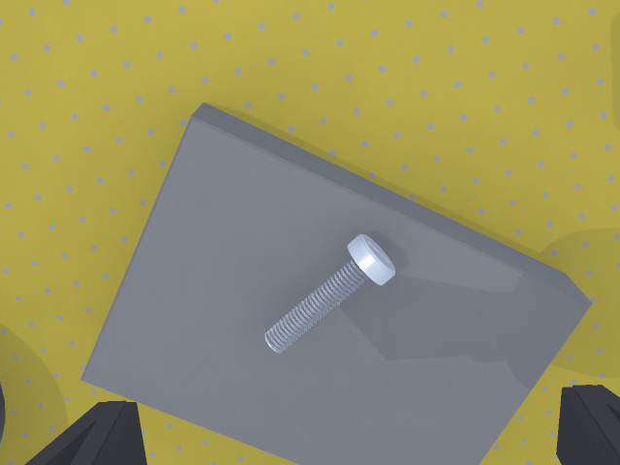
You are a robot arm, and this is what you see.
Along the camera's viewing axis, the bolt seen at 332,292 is 7.3 in out.
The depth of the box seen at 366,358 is 8.1 in.
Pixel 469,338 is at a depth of 8.0 in.
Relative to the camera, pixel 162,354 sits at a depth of 8.0 in.
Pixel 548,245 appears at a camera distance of 8.6 in.
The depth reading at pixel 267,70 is 7.8 in.
